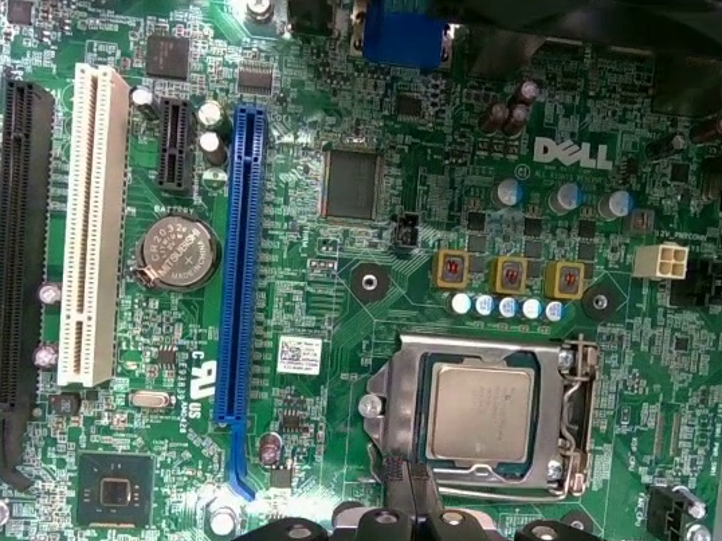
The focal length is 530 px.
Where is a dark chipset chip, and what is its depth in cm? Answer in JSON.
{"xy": [117, 492], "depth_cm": 15.9}
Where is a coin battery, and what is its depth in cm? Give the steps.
Position in the image: (175, 246)
Opposite edges: (137, 251), (218, 251)
Apparent size = 218 - 137 = 81 px
Real size: about 2.3 cm
Distance = focal length * real size / apparent size = 530 * 2.3 / 81 = 15.0 cm
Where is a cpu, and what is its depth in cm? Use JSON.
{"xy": [482, 414], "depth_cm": 16.5}
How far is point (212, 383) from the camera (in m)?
0.162
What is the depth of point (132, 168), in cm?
15.6
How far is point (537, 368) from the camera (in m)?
0.168
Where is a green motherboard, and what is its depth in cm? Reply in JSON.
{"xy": [318, 270], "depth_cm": 16.3}
